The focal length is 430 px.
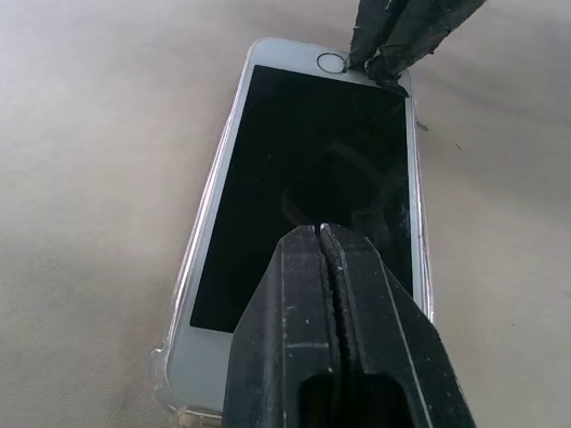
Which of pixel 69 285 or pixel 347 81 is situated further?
pixel 347 81

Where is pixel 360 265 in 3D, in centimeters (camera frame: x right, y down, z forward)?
(1.2, 0.9, 7.1)

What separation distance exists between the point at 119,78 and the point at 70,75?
0.053 feet

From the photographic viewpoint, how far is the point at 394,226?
0.12m

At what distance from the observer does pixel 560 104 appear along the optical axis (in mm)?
158

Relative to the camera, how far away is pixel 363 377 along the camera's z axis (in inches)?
2.17

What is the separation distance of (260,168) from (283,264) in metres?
0.05

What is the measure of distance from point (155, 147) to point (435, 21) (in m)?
0.09

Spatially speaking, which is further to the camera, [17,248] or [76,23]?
[76,23]

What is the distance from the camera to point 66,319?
0.310 feet

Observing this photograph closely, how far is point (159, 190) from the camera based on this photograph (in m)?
0.12

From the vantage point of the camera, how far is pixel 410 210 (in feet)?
0.39

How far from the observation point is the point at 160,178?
0.12 m

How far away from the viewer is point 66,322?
9.4cm

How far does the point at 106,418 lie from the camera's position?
3.29 inches

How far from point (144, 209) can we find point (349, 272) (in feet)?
0.22

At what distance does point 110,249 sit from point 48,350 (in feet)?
0.09

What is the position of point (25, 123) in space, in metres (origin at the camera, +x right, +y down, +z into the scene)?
(-0.079, -0.027, 0.127)

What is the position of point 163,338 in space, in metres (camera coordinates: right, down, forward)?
(-0.027, 0.028, 0.094)

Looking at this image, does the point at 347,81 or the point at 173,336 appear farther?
the point at 347,81

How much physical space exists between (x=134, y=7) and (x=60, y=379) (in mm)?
141
